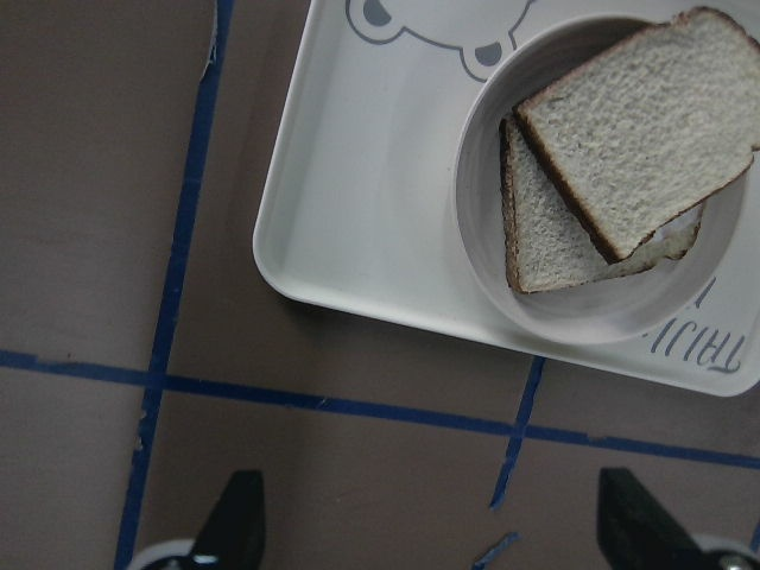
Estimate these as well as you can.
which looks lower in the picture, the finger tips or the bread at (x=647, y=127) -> The finger tips are lower in the picture.
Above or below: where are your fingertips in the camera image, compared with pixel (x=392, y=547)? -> In the camera image, the fingertips are above pixel (x=392, y=547).
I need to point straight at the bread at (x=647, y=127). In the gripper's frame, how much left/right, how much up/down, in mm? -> Move the gripper 132 mm to the right and 128 mm up.
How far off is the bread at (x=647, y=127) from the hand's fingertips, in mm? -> roughly 244 mm
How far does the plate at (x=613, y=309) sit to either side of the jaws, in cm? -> Something like 14.4 cm to the right.
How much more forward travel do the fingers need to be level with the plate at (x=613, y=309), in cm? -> I'd say 22.2 cm.
